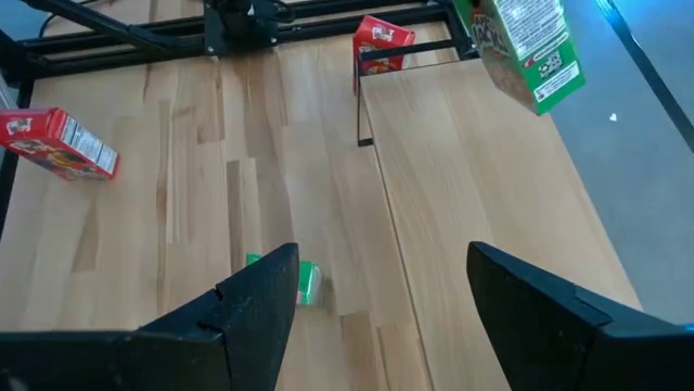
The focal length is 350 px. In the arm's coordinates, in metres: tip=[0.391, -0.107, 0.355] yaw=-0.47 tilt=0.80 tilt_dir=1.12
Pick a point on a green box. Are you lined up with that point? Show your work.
Green box: pixel (518, 33)
Going straight down, the gripper lands at: (365, 337)
Gap right in the picture ≈ 0.108 m
Gap up in the picture ≈ 0.186 m
Picture right, in the arm's axes = (cos(yaw), sin(yaw)) = (cos(-0.47), sin(-0.47)) = (0.892, -0.453)
Picture up, in the arm's axes = (-sin(yaw), cos(yaw)) = (0.453, 0.892)
Move = gap right × picture right + gap up × picture up = 0.108 × (0.892, -0.453) + 0.186 × (0.453, 0.892) = (0.181, 0.117) m
New position = tip + move = (0.391, -0.107) + (0.181, 0.117) = (0.572, 0.010) m
Length of the move = √(0.181² + 0.117²) = 0.216 m
Lined up (within 0.02 m)? 0.216 ≥ 0.02, so no
